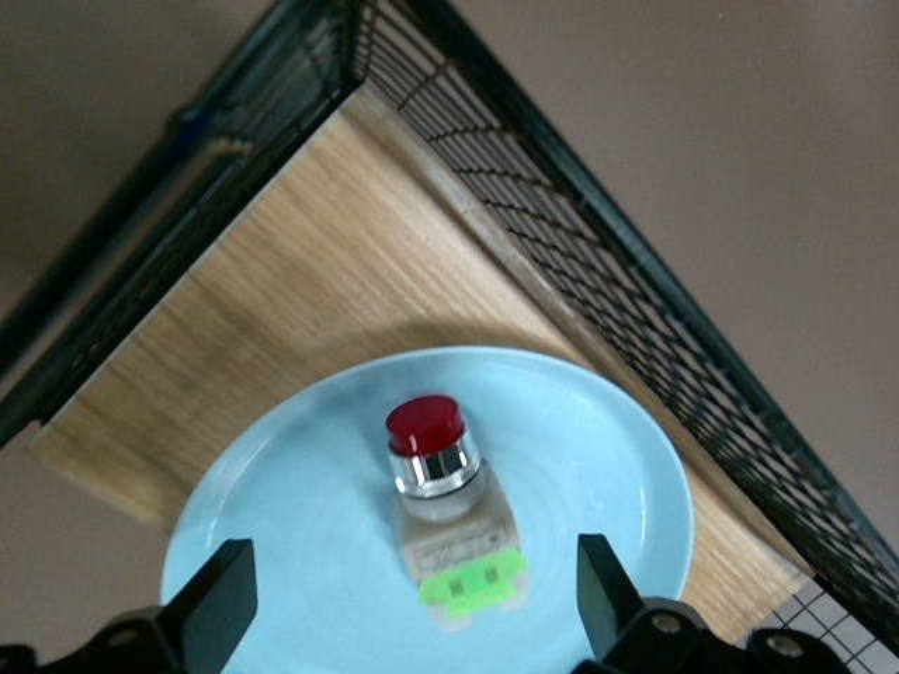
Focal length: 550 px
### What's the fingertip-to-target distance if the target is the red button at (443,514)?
around 0.012 m

